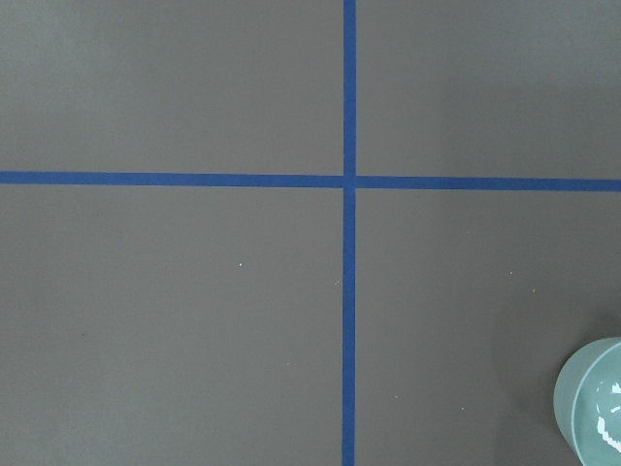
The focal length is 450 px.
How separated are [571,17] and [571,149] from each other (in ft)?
0.36

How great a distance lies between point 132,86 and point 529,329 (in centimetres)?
37.4

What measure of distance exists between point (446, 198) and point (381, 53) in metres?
0.13

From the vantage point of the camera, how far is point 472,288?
363 millimetres

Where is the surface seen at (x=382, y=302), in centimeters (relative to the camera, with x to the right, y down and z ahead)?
(5.8, 5.4, 36.1)

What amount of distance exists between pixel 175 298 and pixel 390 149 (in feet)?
0.69

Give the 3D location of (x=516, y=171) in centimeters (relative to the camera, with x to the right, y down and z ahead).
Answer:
(16.8, -5.2, 36.6)

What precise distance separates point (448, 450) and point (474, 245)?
0.17 m

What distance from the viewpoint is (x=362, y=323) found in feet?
1.18

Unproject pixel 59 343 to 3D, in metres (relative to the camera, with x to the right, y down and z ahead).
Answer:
(-0.198, 0.086, 0.355)

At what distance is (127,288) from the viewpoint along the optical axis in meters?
0.36

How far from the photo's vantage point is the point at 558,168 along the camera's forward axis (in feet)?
1.20

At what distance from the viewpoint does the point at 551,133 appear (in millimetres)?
367

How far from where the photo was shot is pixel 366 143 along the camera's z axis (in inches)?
14.34

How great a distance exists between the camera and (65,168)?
0.36 metres

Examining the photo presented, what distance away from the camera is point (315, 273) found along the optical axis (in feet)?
1.18

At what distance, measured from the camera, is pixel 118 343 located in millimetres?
356

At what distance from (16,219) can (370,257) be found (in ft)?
0.93
